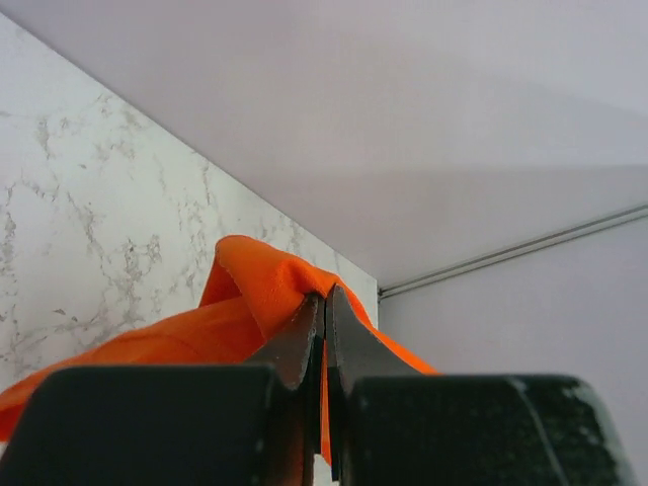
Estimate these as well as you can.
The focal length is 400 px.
Which is closer: the point at [167, 192], the point at [305, 37]?

The point at [305, 37]

Which is closer: the point at [347, 213], the point at [290, 363]?

The point at [290, 363]

Which is closer: the point at [247, 272], the point at [479, 277]?

The point at [247, 272]

Is the point at [488, 286] in excess of 200 cm from the lens? (Y/N)

N

how far apart the point at [347, 213] and the point at [247, 272]

80.4 cm

